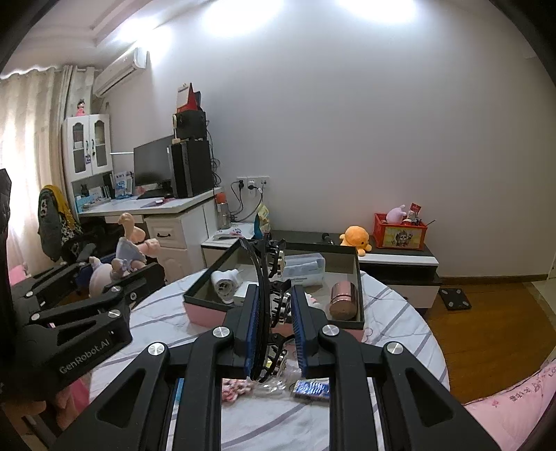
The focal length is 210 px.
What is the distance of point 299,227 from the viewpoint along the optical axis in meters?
1.521

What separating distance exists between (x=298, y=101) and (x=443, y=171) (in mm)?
1097

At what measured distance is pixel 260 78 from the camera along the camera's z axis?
1169mm

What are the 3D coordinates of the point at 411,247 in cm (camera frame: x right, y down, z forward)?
(85.2, 6.2, 113.2)

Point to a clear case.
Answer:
(304,265)

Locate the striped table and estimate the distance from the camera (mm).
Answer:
(400, 333), 270 mm

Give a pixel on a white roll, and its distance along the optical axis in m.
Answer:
[226,283], 0.377 m

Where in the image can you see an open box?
[356, 278]

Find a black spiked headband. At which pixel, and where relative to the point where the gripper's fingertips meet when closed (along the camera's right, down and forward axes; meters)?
(262,295), offset (-0.007, -0.007, -0.022)

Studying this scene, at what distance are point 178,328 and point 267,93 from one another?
1.440 metres

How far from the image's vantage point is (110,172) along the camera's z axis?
5.966 ft

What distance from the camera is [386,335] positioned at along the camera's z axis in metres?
0.272

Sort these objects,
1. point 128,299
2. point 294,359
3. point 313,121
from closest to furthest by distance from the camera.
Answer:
point 128,299 < point 294,359 < point 313,121

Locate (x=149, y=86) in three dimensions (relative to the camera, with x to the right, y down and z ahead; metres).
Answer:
(-1.146, -1.399, 1.362)

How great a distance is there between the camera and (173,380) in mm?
61

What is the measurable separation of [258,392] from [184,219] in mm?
1106

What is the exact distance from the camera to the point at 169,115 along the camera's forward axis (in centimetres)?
143.2

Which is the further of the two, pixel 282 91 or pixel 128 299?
pixel 282 91

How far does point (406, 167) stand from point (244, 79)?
4.111ft

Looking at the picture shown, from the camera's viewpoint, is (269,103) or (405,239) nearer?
(405,239)

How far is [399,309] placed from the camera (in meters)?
0.320

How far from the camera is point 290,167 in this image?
4.496 feet

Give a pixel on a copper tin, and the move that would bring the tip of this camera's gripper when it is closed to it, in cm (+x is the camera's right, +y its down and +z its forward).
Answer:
(344,300), offset (10.7, 5.9, 17.5)
